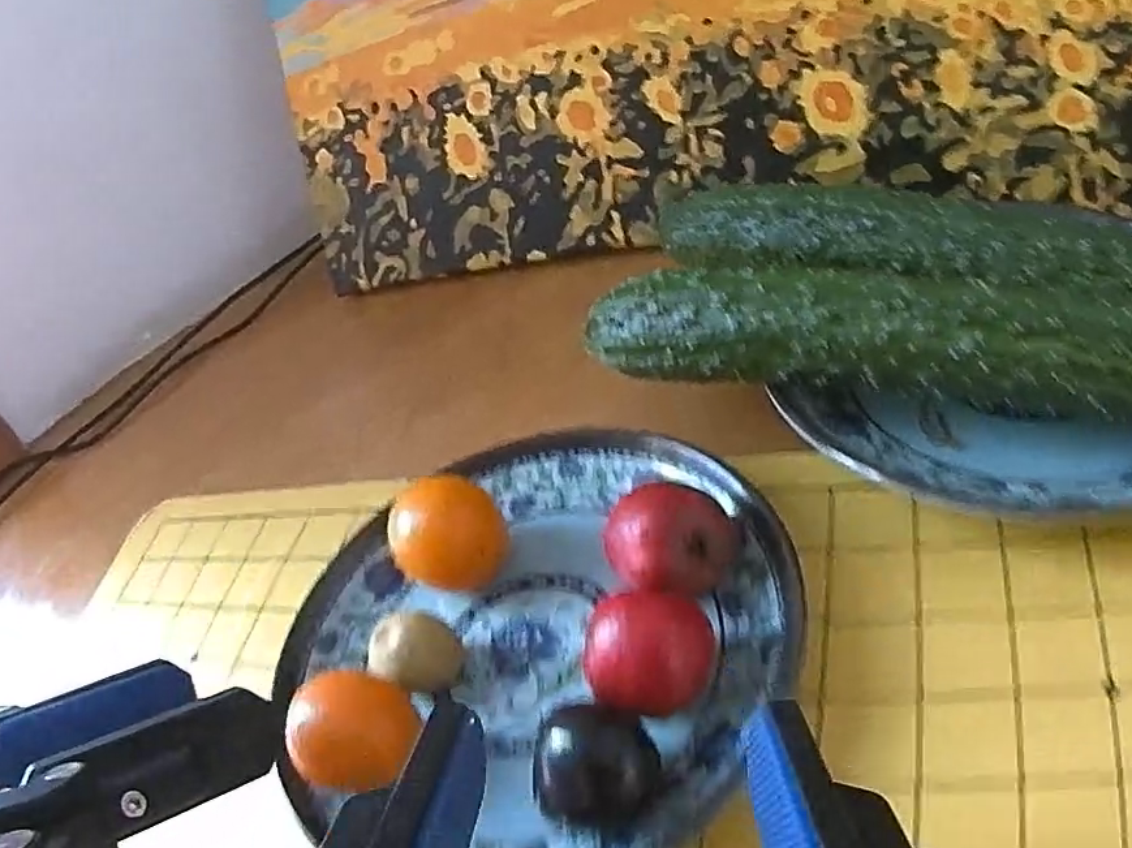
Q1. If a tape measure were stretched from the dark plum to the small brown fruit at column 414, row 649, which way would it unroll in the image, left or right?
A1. Left

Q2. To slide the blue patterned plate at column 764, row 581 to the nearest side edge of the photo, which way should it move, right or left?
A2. Right

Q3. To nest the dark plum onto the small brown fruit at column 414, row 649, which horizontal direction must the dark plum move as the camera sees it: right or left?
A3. Left

